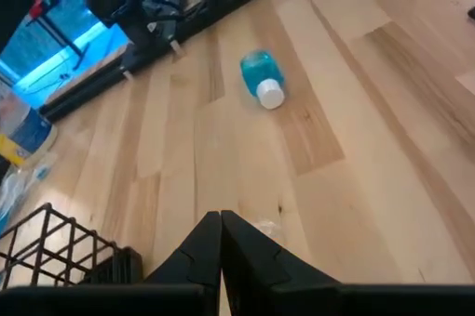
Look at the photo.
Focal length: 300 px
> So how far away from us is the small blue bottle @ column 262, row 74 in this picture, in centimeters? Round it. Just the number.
31
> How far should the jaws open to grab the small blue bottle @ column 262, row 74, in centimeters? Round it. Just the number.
4
